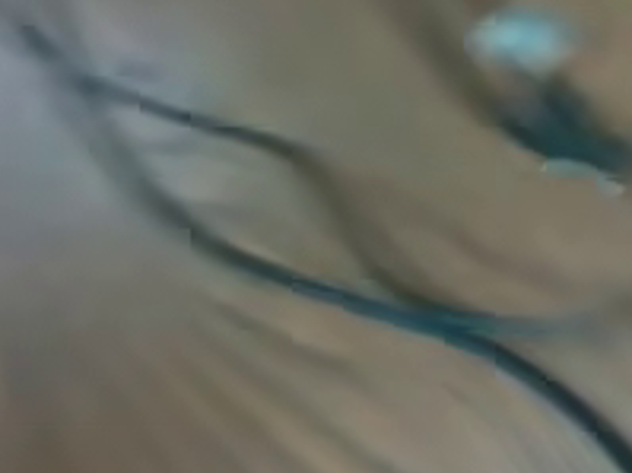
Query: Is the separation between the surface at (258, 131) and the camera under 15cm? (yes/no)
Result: No.
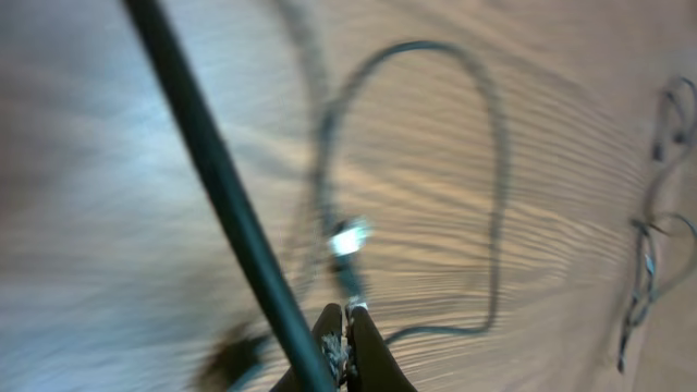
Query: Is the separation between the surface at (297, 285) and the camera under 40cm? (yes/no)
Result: Yes.
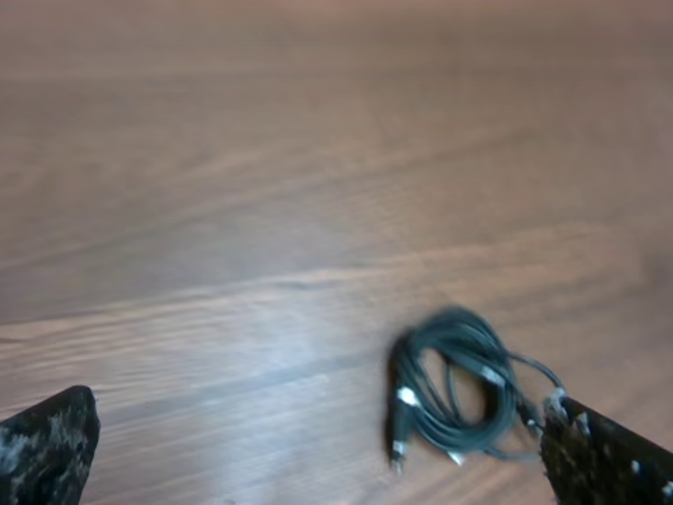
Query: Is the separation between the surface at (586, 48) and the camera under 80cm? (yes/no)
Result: Yes.
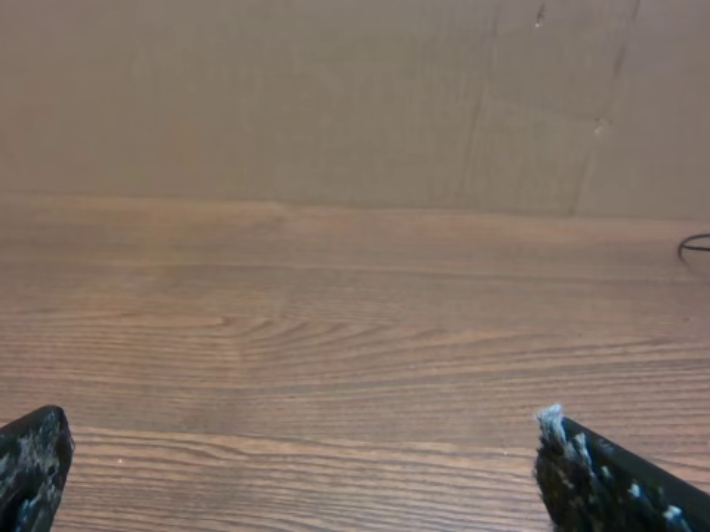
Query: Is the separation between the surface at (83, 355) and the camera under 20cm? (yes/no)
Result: No.
